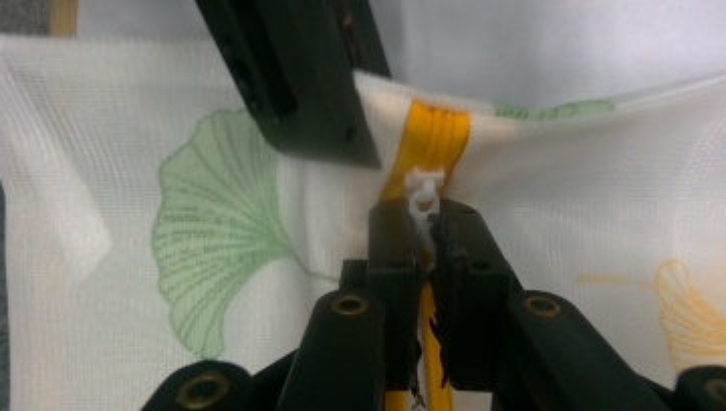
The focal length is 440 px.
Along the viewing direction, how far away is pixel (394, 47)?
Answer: 13 cm
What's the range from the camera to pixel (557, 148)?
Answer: 10 cm
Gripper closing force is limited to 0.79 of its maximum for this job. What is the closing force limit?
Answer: 0.79 of maximum
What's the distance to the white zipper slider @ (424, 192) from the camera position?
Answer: 10 cm
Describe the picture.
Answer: A dark gripper holds a white zipper slider on a yellow zipper, set in white mesh fabric with green and yellow leaf prints, while another dark tool part reaches in from above.
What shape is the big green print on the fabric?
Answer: It is fan-shaped, like a ginkgo leaf.
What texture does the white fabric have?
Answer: A fine mesh weave
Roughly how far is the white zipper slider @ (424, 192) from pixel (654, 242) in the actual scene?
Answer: 7 cm
